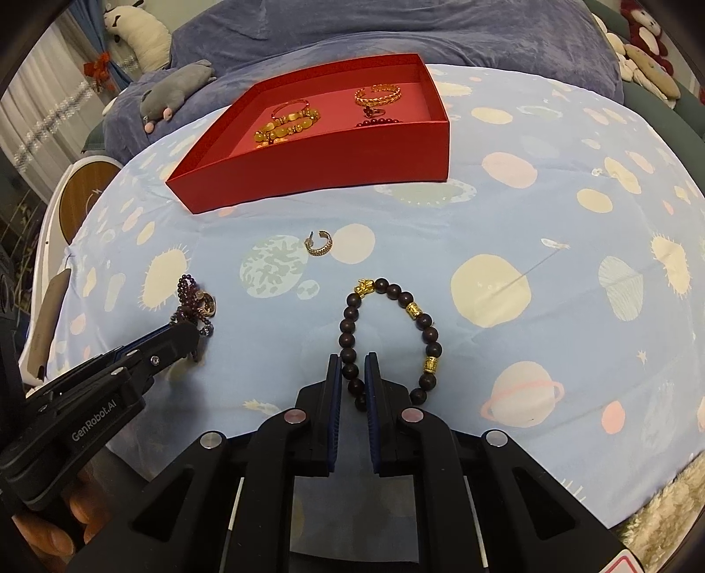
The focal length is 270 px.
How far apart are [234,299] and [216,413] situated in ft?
0.246

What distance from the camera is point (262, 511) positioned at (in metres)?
0.043

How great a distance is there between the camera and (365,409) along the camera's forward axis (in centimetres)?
12.0

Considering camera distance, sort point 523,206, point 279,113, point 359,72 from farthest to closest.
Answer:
point 279,113 → point 359,72 → point 523,206

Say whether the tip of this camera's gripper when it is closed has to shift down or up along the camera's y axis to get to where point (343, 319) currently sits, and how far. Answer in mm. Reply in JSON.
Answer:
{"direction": "up", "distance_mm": 25}

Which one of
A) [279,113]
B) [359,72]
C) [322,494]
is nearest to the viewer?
[322,494]

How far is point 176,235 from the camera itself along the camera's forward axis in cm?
22.4

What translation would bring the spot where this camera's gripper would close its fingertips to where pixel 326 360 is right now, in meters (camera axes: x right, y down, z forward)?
(-0.015, -0.004, 0.008)

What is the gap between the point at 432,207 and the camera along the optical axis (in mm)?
170

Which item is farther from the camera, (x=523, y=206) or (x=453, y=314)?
(x=523, y=206)

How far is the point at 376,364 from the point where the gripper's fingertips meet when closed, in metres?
0.023

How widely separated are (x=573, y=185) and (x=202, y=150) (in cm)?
35.7

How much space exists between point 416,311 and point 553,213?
0.128m

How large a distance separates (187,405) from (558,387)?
0.691 feet

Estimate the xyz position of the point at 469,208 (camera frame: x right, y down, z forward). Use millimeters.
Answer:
(77, -59, 164)

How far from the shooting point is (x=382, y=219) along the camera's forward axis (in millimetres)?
173

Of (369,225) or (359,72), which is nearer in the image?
(369,225)

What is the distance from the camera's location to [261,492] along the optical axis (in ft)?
0.159

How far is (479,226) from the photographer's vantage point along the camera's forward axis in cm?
15.6

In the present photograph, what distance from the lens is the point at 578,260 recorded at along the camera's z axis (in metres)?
0.128

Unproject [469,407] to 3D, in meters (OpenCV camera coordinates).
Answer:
(0.053, 0.051, 0.110)

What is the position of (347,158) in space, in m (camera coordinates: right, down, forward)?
(-0.005, -0.094, 0.171)

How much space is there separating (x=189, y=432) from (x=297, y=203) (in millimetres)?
179

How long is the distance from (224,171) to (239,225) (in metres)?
0.046

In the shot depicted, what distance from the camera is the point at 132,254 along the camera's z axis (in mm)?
236

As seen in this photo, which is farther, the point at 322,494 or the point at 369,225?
the point at 369,225

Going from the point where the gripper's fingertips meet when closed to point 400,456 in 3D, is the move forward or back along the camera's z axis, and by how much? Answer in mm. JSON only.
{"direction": "back", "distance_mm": 61}
